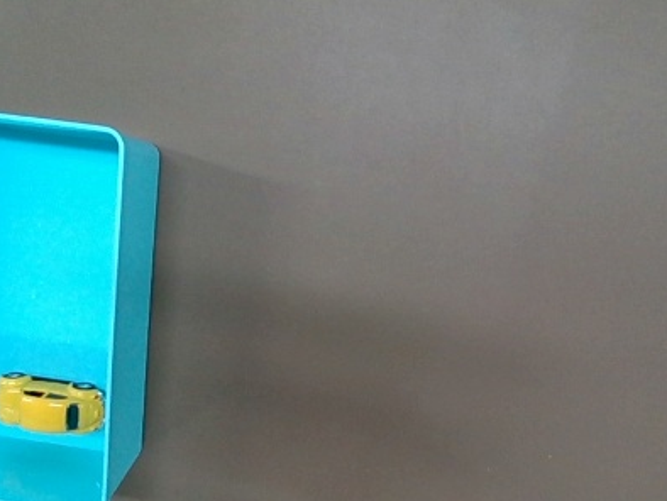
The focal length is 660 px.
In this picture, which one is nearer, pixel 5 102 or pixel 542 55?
pixel 542 55

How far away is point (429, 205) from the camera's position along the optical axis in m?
0.583

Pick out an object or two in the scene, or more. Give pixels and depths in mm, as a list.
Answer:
- car (49,407): 596 mm
- bin (139,303): 585 mm

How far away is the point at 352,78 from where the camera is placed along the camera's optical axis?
576mm

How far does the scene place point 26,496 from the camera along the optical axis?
554mm

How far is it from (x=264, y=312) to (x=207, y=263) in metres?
0.069

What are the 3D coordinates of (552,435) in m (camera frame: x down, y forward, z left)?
(0.174, 0.597, -0.205)

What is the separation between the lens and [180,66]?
589mm

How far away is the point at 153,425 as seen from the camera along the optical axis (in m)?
0.634

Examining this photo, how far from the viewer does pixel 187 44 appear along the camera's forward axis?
586 millimetres

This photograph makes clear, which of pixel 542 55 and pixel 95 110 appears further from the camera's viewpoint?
pixel 95 110

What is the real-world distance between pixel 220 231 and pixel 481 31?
0.285m

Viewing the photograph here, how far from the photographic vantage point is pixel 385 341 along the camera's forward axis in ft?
1.973

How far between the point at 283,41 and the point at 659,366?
44.3 cm

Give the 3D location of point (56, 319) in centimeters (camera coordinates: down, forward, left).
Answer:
(6.6, 62.6, 26.3)

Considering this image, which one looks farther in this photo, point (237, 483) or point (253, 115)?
point (237, 483)

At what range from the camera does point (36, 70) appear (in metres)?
0.602

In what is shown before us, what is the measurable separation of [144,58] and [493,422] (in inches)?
17.93
